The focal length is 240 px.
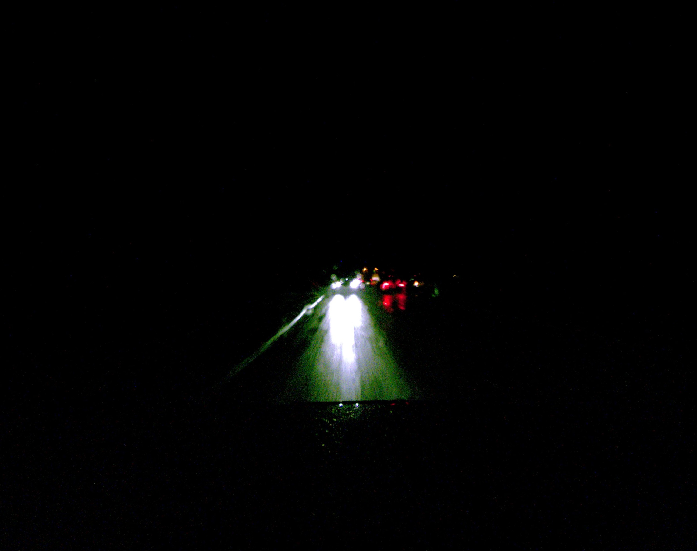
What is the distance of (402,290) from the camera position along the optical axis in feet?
63.3

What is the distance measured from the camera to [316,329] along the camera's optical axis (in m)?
7.77

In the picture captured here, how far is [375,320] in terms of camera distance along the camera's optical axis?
926 centimetres

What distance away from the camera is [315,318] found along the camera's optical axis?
32.2ft

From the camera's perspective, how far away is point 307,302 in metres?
14.5

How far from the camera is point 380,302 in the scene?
50.0 feet

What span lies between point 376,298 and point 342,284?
19.8 ft

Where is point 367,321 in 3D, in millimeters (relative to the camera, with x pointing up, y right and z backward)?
(-1590, 676, -9076)

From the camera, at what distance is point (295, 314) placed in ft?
33.5

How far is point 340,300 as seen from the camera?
1681 cm

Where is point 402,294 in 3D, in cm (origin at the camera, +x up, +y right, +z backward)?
(-139, 462, -2149)

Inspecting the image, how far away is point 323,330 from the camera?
304 inches

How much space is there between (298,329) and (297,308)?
433cm

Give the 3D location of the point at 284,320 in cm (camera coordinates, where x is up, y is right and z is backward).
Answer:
(-150, -230, -865)
